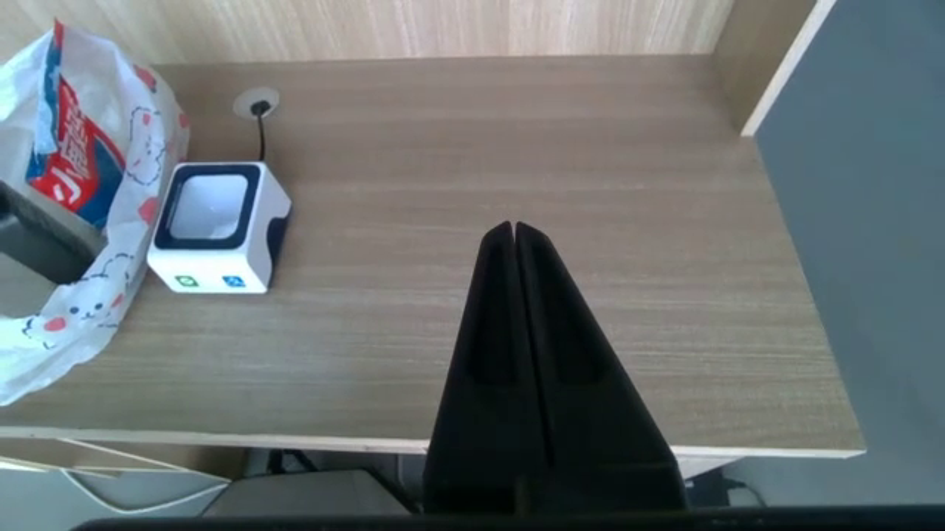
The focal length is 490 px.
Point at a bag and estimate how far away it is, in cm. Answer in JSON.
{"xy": [93, 120], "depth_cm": 45.1}
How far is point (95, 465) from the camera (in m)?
0.95
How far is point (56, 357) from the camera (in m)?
0.40
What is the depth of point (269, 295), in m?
0.46
